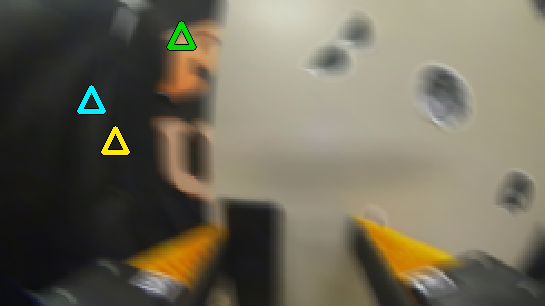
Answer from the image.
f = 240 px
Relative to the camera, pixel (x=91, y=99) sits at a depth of 0.777 m.
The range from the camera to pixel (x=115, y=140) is 0.892 m.
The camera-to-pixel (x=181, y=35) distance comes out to 0.835 m.
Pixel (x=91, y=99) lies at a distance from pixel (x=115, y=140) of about 0.223 m.
